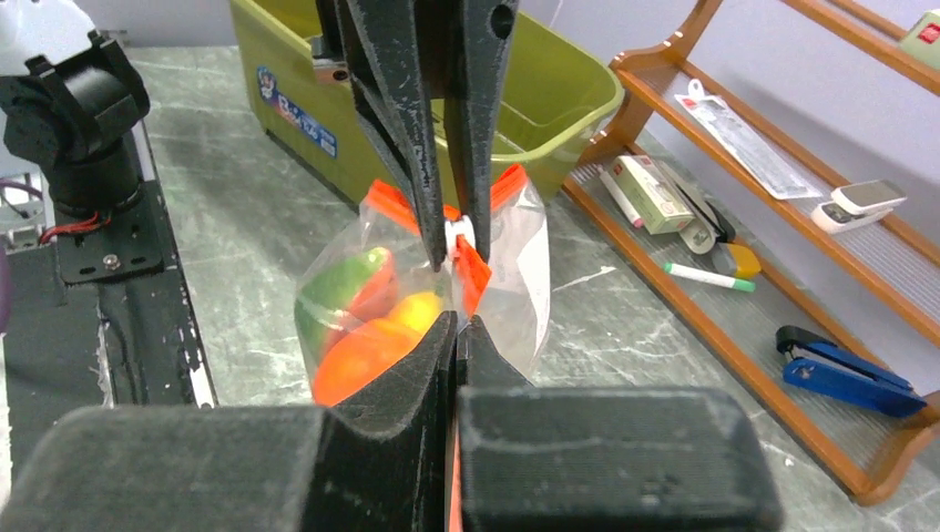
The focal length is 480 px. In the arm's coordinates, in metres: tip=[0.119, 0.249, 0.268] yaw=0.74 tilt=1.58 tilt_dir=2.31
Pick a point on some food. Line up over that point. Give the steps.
Food: pixel (347, 296)
Where the gripper would land: (374, 523)
Error right in the image ~ -0.038 m
Error up in the image ~ 0.039 m
Image right, in the arm's axes = (cos(yaw), sin(yaw)) = (cos(0.74), sin(0.74)) = (0.738, 0.674)
Image up, in the arm's axes = (-sin(yaw), cos(yaw)) = (-0.674, 0.738)
Move = error right * image right + error up * image up = -0.038 * (0.738, 0.674) + 0.039 * (-0.674, 0.738) = (-0.054, 0.003) m
New position = tip + move = (0.119, 0.249) + (-0.054, 0.003) = (0.065, 0.252) m
Distance to move = sqrt((-0.054)**2 + 0.003**2) = 0.054 m
Lined up before moving (within 0.02 m)? 0.054 >= 0.02, so no
